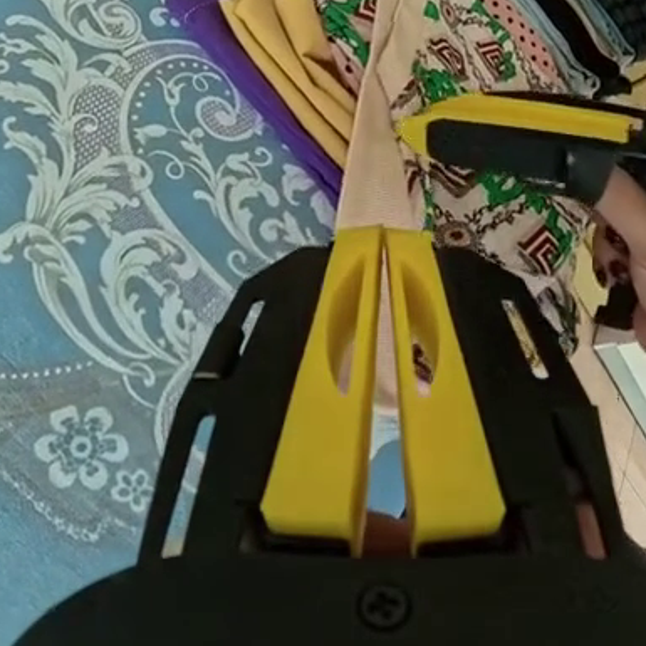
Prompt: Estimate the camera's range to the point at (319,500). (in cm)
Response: 6.9

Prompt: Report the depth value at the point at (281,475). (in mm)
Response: 72

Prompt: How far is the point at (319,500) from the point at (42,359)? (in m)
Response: 0.198

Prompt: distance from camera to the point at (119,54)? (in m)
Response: 0.249

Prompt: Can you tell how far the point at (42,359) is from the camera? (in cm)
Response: 21.2

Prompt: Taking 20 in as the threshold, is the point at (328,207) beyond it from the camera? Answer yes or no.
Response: No

